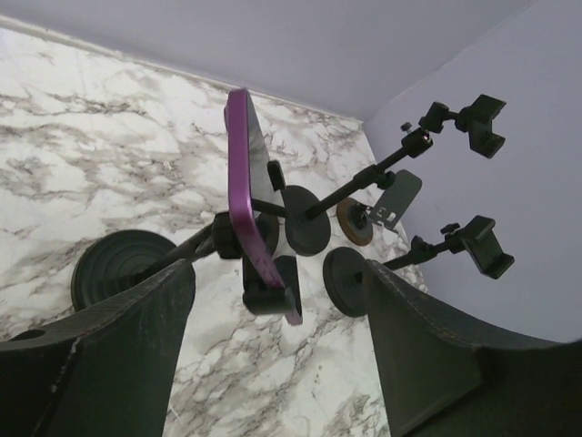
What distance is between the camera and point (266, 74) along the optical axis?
585mm

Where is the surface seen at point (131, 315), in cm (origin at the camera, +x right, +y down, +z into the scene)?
(-4.2, 2.4, 9.2)

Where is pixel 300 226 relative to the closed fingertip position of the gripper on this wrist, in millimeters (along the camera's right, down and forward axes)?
(16, -14, 366)

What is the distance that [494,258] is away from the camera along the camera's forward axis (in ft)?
1.380

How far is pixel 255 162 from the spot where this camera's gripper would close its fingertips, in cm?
4.4

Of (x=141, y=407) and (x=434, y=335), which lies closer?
(x=434, y=335)

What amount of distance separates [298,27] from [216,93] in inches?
5.97

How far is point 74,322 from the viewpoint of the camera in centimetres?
8.3

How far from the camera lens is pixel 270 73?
585 mm

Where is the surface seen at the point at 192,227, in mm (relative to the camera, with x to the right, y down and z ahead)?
(-118, 5, 414)

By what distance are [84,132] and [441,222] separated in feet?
2.146

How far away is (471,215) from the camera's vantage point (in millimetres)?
703

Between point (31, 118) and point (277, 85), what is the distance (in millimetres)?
388

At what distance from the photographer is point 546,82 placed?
0.607 meters

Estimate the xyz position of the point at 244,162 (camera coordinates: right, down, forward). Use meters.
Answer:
(-0.018, -0.021, 0.126)

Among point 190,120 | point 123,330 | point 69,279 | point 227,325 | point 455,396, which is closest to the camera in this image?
point 455,396

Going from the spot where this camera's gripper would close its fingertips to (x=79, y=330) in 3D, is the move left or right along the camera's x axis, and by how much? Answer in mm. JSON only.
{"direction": "left", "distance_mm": 40}

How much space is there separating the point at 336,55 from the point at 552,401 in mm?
627

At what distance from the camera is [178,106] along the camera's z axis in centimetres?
47.1

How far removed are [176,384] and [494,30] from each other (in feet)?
2.533

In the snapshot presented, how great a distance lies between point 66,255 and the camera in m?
0.313

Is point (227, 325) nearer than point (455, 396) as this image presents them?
No

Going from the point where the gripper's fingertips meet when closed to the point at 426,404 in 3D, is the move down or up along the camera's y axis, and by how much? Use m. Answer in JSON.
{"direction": "down", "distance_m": 0.021}

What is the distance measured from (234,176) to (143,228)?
11.22 inches

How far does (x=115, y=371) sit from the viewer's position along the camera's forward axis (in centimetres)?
8.4

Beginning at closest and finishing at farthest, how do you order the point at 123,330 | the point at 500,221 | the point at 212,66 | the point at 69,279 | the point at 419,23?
the point at 123,330 < the point at 69,279 < the point at 212,66 < the point at 419,23 < the point at 500,221

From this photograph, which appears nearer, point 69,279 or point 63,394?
point 63,394
